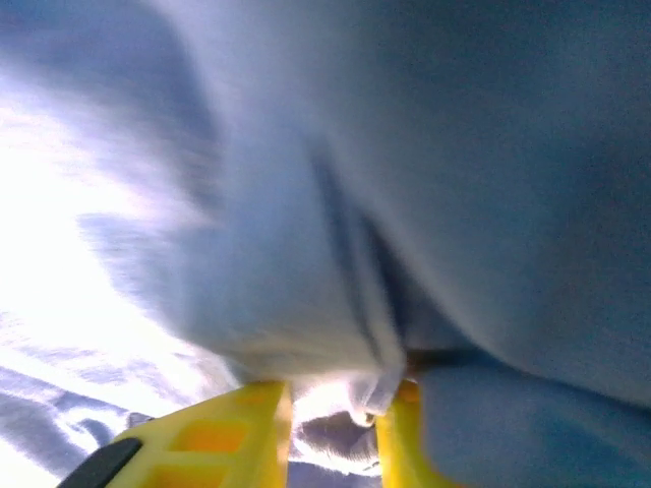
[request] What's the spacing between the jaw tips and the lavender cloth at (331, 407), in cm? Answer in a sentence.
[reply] The lavender cloth at (331, 407) sits 0.3 cm from the gripper's fingertips.
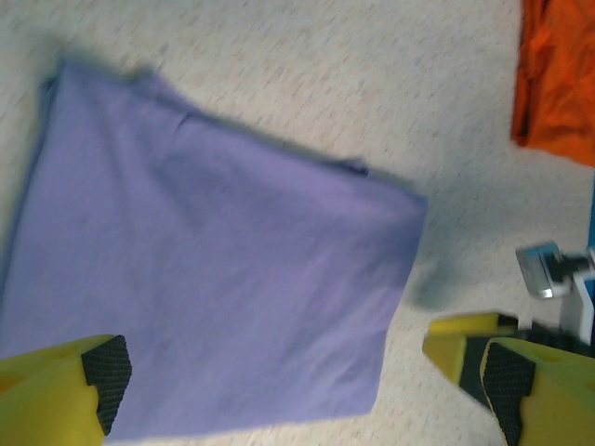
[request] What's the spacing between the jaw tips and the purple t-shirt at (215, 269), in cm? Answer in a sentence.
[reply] The purple t-shirt at (215, 269) sits 18.4 cm from the gripper's fingertips.
